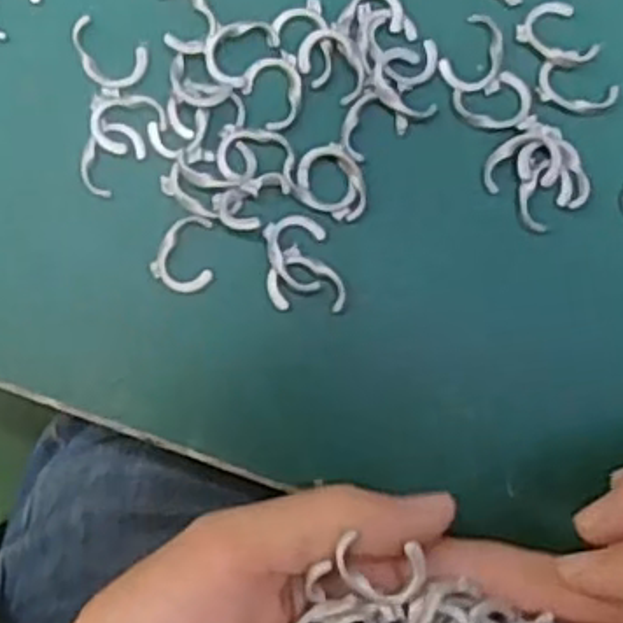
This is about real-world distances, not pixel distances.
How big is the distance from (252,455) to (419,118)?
4.08 inches

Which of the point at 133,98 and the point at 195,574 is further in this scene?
the point at 133,98

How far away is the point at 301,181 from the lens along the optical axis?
0.27 metres

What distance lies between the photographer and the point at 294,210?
0.27 m

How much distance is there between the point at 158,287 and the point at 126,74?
0.197 feet

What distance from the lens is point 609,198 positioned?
0.28 metres

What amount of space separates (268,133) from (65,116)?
5.6cm

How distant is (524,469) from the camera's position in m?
0.28

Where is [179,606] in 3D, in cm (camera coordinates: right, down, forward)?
(-3.0, 6.6, 22.3)

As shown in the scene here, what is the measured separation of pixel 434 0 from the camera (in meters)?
0.28

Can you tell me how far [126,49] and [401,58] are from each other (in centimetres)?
7.6

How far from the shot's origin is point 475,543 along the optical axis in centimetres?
24.1

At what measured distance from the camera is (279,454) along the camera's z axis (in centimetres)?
27.1

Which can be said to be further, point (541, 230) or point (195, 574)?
point (541, 230)

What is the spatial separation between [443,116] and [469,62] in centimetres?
1.7

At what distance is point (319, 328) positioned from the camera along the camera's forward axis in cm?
27.3

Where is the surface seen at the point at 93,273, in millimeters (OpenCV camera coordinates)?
(-60, -10, 267)

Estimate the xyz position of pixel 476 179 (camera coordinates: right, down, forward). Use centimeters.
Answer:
(4.5, -3.7, 27.8)

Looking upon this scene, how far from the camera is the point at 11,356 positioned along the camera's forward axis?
264mm

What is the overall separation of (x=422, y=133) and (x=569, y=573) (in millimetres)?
122

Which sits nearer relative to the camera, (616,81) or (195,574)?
(195,574)
